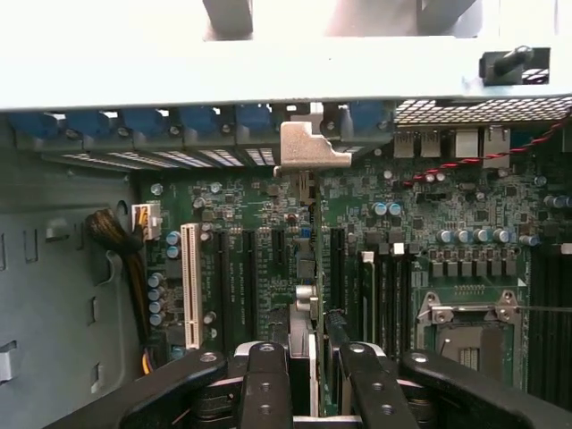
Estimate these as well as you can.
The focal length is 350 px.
Given the surface at (301, 357) and the green motherboard at (448, 215), the farther one from the lens is the green motherboard at (448, 215).
Seen from the camera, the surface at (474, 341) lies at a depth of 25.1 centimetres.
In the comparison between the surface at (403, 21) and the surface at (97, 84), the closer to the camera is the surface at (97, 84).
